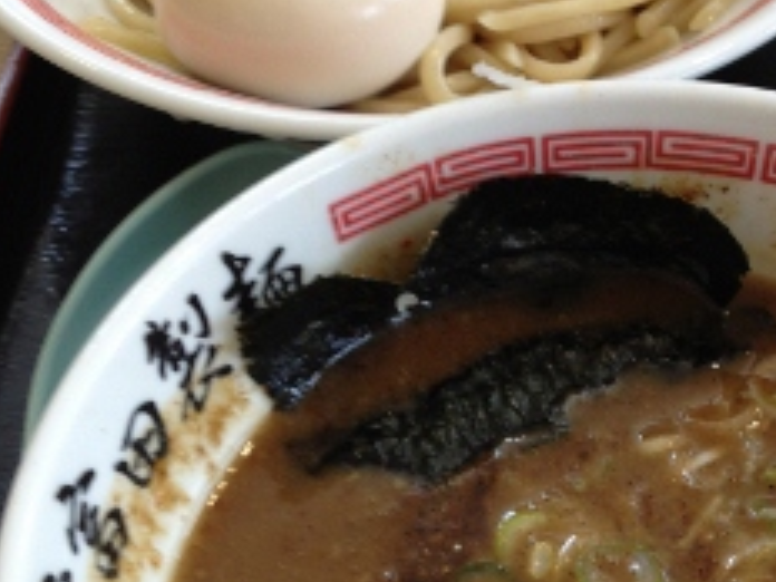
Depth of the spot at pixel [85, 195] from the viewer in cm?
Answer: 42.0 cm
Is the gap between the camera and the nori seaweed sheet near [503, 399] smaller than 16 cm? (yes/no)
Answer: no
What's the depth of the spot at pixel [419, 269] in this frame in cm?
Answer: 35.3 cm
